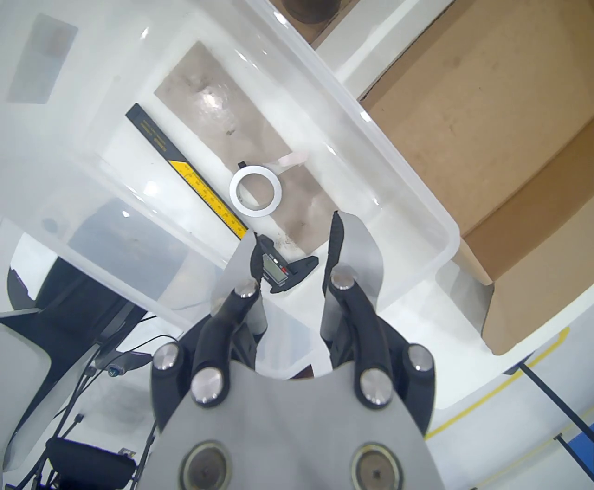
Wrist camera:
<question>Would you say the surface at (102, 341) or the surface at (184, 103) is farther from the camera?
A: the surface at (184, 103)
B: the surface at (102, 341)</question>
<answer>B</answer>
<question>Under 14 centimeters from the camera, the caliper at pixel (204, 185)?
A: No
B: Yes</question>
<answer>A</answer>
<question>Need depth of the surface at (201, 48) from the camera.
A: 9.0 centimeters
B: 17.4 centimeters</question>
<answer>B</answer>
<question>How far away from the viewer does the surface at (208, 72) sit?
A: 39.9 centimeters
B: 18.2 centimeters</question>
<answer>B</answer>
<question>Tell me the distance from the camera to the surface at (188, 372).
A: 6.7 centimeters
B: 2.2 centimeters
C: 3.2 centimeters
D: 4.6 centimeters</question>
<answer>A</answer>
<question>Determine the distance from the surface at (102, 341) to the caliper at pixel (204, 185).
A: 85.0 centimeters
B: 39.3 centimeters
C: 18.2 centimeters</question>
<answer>A</answer>
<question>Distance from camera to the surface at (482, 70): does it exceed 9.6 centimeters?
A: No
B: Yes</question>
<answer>B</answer>
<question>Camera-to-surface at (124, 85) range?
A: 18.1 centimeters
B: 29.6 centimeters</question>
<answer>A</answer>
